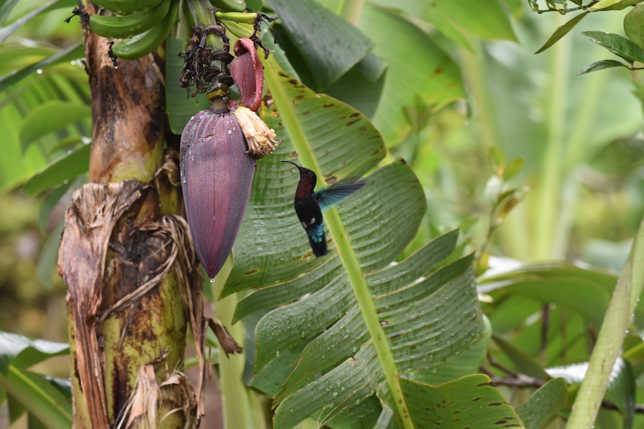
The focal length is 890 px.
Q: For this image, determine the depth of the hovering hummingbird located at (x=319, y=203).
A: 102.2 cm
